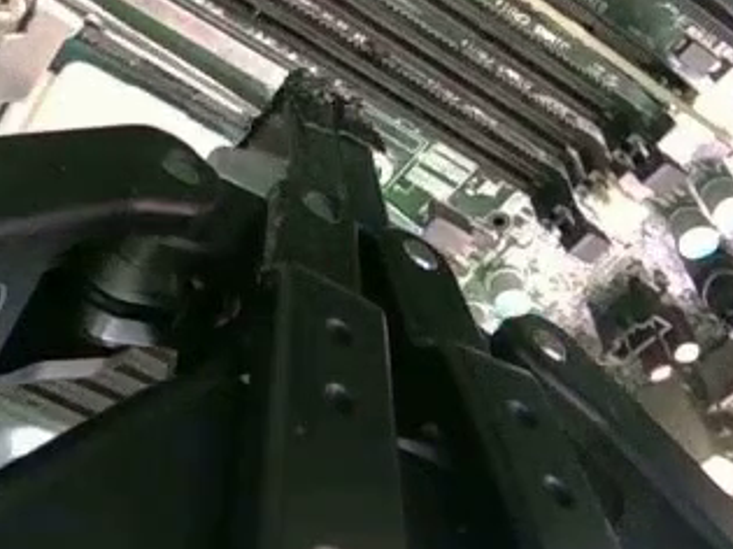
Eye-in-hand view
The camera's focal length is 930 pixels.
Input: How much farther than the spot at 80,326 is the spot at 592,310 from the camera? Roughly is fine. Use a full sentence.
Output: Along the optical axis, the spot at 592,310 is offset behind the spot at 80,326 by 123 mm.
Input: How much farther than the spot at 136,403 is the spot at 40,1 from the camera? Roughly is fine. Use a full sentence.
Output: Along the optical axis, the spot at 40,1 is offset behind the spot at 136,403 by 82 mm.
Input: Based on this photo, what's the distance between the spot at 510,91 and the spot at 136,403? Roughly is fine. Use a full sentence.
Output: From the spot at 510,91 to the spot at 136,403 it is 123 mm.
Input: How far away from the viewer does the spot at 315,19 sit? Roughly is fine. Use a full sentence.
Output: The camera's distance to the spot at 315,19 comes out to 173 mm.
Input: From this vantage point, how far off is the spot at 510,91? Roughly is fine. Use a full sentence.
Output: The estimated depth of the spot at 510,91 from the camera is 184 mm.
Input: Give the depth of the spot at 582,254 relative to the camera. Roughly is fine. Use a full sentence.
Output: The spot at 582,254 is at a depth of 191 mm.
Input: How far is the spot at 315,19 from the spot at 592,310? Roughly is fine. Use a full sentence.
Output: The spot at 315,19 and the spot at 592,310 sit about 99 mm from each other.
